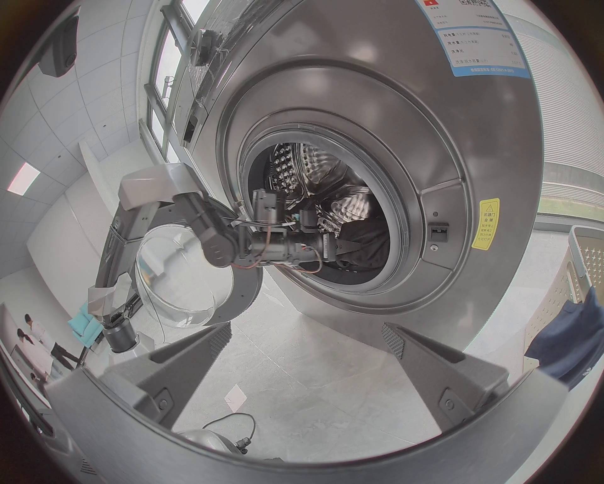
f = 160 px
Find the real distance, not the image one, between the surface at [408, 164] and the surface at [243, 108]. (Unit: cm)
21.7cm.
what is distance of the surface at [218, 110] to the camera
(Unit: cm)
19.5cm.
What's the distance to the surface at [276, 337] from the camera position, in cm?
63.9cm.
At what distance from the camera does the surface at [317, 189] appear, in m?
0.583m.
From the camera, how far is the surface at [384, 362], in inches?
15.6in.
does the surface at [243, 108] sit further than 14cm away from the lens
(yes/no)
Yes.
